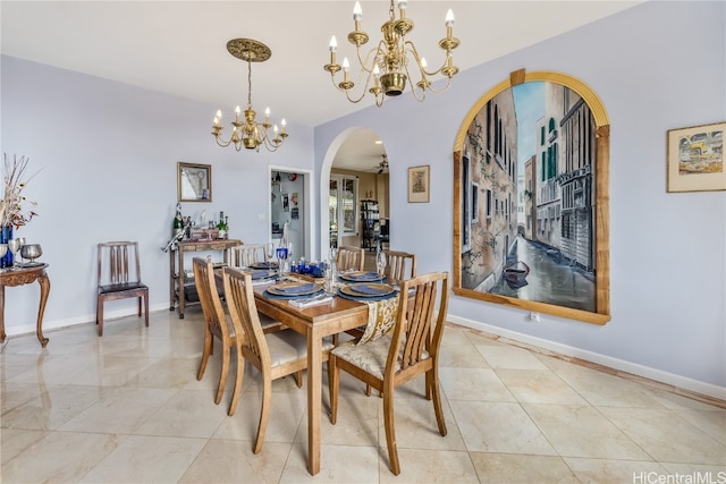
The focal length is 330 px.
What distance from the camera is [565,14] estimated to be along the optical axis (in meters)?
2.47

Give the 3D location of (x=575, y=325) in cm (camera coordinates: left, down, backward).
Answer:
(-178, 70, -275)

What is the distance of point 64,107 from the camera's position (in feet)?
11.2

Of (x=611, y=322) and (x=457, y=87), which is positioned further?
(x=457, y=87)

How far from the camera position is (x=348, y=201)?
9.90 meters

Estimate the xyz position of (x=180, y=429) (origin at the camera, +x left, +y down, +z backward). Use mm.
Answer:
(1021, 1050, -1844)

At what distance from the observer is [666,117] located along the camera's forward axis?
2.27 m

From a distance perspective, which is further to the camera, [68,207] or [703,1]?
[68,207]

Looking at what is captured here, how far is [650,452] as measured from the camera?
65.4 inches

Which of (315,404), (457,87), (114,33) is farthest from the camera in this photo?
(457,87)

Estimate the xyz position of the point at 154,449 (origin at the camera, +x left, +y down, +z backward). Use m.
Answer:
(1.07, 1.06, -1.68)

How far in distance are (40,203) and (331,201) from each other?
660 centimetres

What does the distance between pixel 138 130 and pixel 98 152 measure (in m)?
0.49

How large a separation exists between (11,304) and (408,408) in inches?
156

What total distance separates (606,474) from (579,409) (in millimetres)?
541

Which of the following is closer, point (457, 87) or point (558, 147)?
point (558, 147)

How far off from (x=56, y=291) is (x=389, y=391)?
12.6ft

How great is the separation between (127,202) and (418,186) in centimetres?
338

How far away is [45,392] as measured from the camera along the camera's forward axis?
86.9 inches

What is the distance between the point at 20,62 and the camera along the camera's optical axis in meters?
3.19

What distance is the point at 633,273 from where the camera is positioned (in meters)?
2.46

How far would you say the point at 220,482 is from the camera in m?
1.48

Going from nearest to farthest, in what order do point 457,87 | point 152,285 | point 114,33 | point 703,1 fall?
point 703,1, point 114,33, point 457,87, point 152,285
